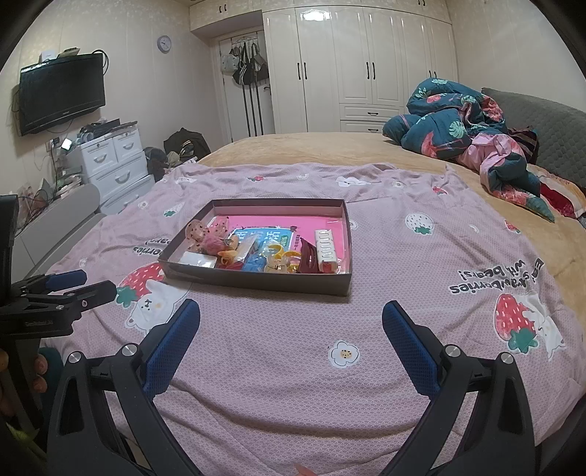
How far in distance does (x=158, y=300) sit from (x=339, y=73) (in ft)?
8.99

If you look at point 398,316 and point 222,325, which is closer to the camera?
point 398,316

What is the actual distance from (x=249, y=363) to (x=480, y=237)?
0.46 metres

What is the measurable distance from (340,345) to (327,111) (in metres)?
2.67

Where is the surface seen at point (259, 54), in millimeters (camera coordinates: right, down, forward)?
(-468, -2626, 2413)

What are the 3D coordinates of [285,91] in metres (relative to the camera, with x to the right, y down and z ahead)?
(-0.090, -1.726, 2.269)

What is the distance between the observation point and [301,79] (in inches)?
84.89

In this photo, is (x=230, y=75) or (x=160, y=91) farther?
(x=230, y=75)

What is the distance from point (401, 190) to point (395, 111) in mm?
2312

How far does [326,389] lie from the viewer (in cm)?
18.0

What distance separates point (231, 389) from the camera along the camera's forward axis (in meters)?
0.18

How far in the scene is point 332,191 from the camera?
1.830 feet

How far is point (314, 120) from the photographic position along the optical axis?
2426 millimetres

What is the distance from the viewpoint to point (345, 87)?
6.992 ft

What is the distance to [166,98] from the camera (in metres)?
1.83

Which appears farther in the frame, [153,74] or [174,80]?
[174,80]

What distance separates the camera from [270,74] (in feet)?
7.09

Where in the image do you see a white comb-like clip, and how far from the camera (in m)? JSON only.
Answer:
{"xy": [325, 248], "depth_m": 0.324}
